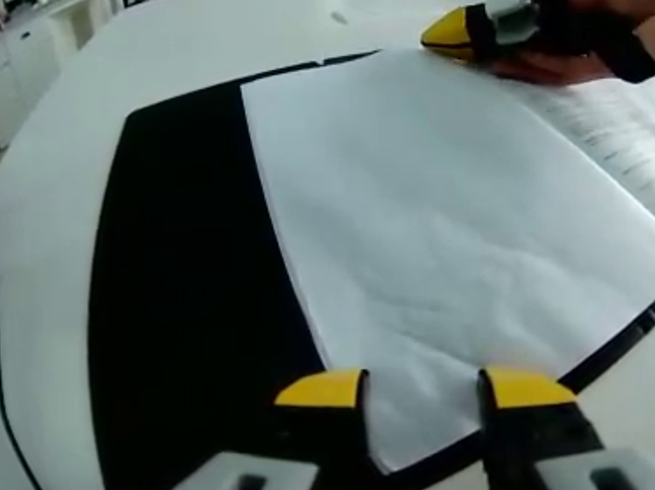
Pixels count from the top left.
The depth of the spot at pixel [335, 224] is 17.9 cm.
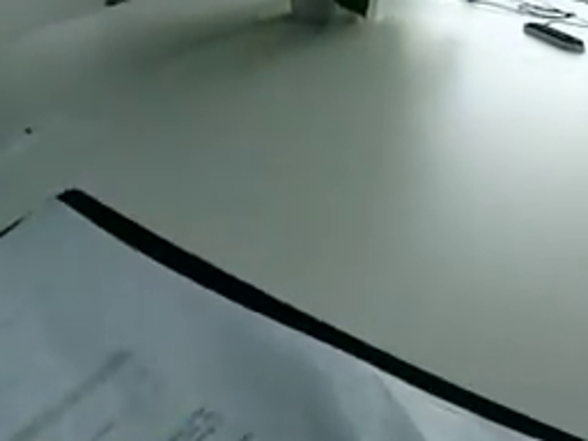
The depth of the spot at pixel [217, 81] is 43.8 cm.
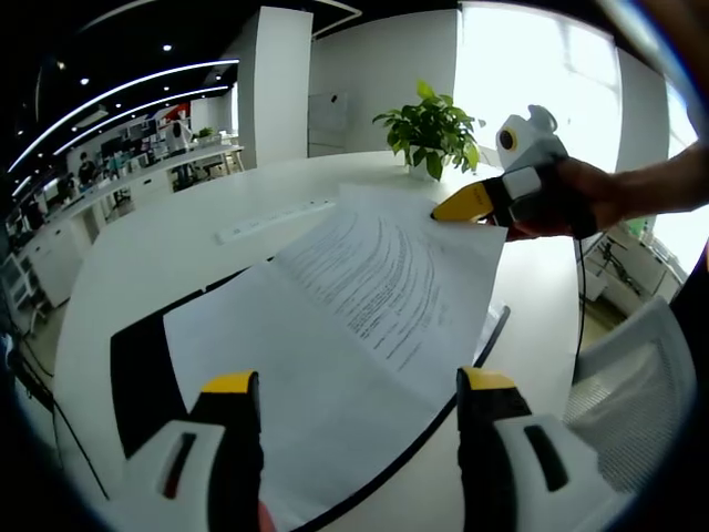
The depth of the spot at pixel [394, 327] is 23.9 cm.
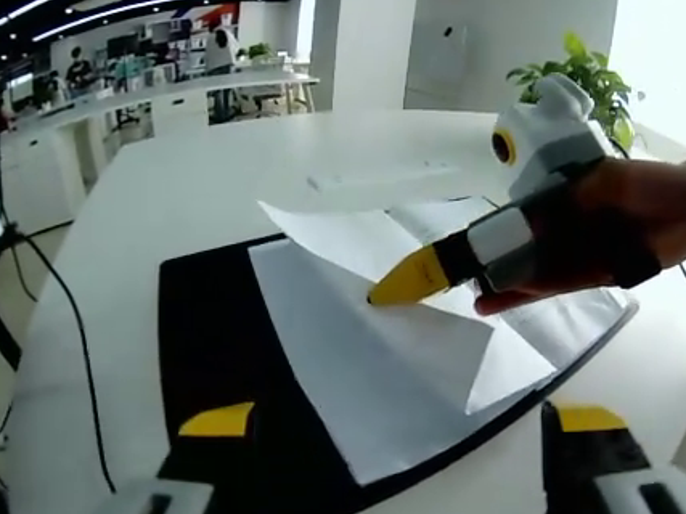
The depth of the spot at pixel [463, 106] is 294.0 cm.
